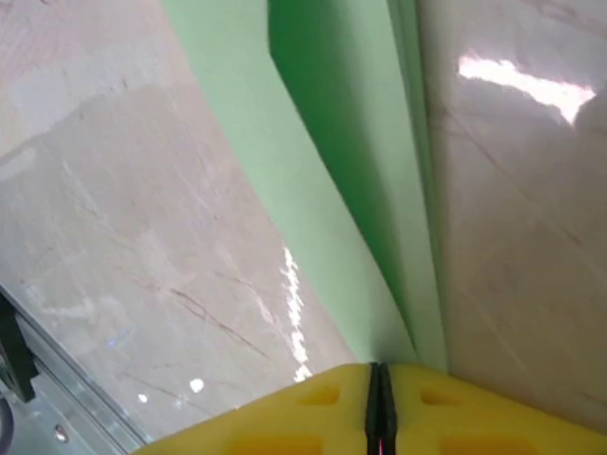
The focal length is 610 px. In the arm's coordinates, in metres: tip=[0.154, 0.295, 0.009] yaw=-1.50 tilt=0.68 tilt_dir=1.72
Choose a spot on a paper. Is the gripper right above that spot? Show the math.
Paper: pixel (335, 100)
Where the gripper would land: (396, 381)
Gap right in the image ≈ -0.006 m
Gap up in the image ≈ 0.048 m
Image right, in the arm's axes = (cos(yaw), sin(yaw)) = (cos(-1.50), sin(-1.50)) = (0.071, -0.997)
Image up, in the arm's axes = (-sin(yaw), cos(yaw)) = (0.997, 0.071)
Move = gap right * image right + gap up * image up = -0.006 * (0.071, -0.997) + 0.048 * (0.997, 0.071) = (0.047, 0.009) m
Target = tip + move = (0.154, 0.295) + (0.047, 0.009) = (0.201, 0.304) m
Distance to move = sqrt(0.047^2 + 0.009^2) = 0.048 m
Lined up (within 0.02 m)? 0.048 >= 0.02, so no
